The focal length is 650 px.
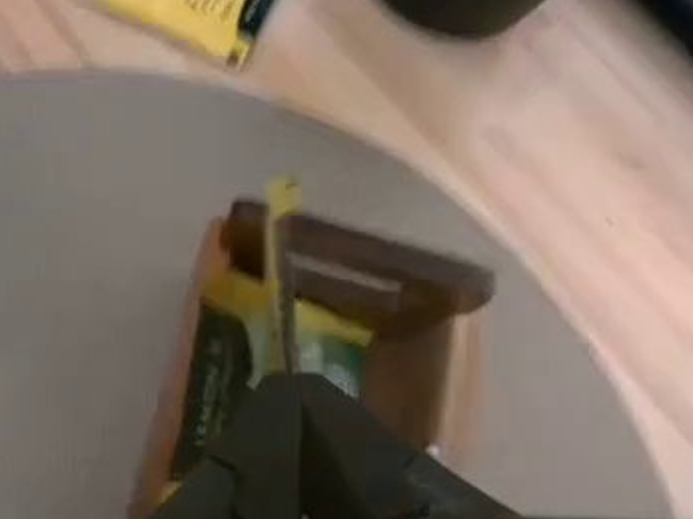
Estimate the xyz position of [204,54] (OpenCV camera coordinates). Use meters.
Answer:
(-0.055, -0.078, 0.246)

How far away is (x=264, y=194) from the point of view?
0.766 feet

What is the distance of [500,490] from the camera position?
224 mm

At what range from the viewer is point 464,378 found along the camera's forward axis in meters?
0.176

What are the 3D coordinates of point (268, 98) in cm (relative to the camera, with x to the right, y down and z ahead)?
(-3.1, -6.1, 24.9)

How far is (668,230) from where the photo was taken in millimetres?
286

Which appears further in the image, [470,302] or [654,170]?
[654,170]

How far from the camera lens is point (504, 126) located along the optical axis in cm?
27.9

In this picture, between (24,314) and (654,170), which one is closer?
(24,314)

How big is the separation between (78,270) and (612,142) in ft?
0.729

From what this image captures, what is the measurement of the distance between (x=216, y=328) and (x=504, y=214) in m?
0.145

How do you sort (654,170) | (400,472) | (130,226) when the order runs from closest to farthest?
(400,472) < (130,226) < (654,170)

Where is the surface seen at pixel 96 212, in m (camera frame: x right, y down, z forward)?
(-0.085, -0.016, 0.212)

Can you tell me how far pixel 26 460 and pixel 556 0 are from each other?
0.947 feet

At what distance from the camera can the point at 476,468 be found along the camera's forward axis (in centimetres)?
22.4

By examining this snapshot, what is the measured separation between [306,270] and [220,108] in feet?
0.325

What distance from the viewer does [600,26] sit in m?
0.315

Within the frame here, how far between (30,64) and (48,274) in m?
0.081

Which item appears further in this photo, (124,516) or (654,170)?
(654,170)

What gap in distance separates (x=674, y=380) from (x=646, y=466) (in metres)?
0.036

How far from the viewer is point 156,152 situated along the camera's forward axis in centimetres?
22.6

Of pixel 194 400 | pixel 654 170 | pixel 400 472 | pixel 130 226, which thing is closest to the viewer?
pixel 400 472

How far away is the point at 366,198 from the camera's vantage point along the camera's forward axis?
24.6 centimetres
